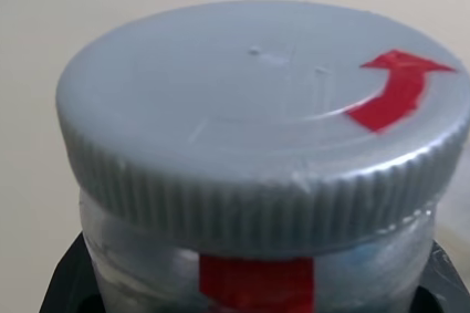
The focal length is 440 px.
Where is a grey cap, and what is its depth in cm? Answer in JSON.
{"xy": [263, 128], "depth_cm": 5.7}
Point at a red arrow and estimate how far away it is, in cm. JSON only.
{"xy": [400, 95], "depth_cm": 6.3}
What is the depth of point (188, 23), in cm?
8.2
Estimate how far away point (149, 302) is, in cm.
6.6
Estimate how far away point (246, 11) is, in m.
0.086
